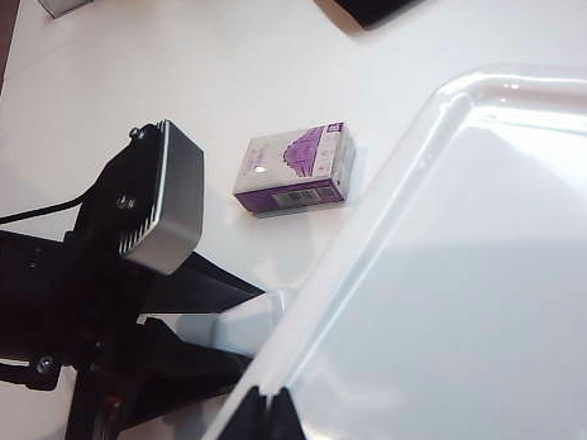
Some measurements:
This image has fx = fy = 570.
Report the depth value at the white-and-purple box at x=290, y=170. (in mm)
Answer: Approx. 381 mm.
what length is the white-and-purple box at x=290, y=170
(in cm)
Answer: Approx. 8.1 cm.
